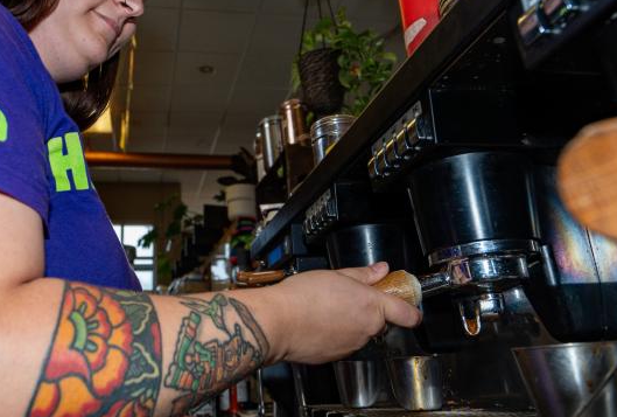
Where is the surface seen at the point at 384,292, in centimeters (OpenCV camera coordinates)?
(8, 10, 70)

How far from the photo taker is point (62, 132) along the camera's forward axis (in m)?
0.55

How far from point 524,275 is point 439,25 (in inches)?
12.5

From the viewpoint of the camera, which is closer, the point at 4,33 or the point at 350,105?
the point at 4,33

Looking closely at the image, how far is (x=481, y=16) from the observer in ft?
1.88

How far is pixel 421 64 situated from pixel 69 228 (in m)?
0.43

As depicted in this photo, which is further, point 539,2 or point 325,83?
point 325,83

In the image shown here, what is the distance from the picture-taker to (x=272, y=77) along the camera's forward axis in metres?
4.68

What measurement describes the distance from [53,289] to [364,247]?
0.76m

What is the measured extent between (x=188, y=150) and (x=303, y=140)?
4767mm

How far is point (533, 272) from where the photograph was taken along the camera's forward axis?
80cm

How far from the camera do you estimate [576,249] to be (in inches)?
31.8

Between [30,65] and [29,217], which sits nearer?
[29,217]

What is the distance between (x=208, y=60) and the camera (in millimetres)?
4299

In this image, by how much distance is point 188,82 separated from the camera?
4.64m

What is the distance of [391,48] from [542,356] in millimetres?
4304

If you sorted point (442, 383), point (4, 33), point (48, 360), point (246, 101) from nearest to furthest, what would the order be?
point (48, 360) → point (4, 33) → point (442, 383) → point (246, 101)

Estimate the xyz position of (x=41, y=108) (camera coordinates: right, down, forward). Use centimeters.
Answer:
(-25, -9, 51)

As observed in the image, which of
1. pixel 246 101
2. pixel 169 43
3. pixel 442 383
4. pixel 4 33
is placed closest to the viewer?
pixel 4 33

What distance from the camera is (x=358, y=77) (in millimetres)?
1841

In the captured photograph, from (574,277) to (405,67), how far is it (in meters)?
0.34

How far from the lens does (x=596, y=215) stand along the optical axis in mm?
397

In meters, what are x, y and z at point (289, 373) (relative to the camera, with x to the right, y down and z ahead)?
(-0.06, 0.43, 1.55)
